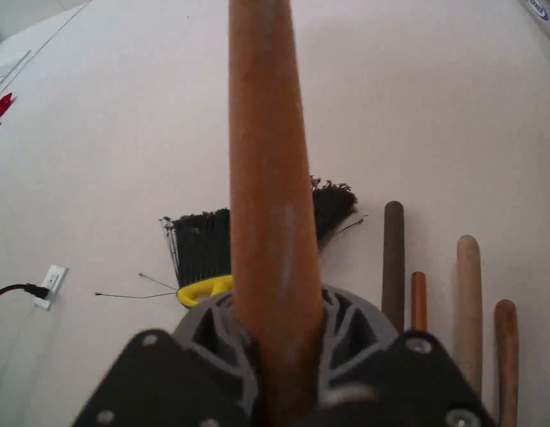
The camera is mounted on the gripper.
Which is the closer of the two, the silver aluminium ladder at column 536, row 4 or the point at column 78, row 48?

silver aluminium ladder at column 536, row 4

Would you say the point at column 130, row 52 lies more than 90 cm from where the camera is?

yep

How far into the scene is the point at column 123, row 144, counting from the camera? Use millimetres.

939

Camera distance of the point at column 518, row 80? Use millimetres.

640

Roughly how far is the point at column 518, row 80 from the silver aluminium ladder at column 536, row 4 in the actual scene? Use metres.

0.258

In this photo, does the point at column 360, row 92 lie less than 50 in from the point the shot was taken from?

yep

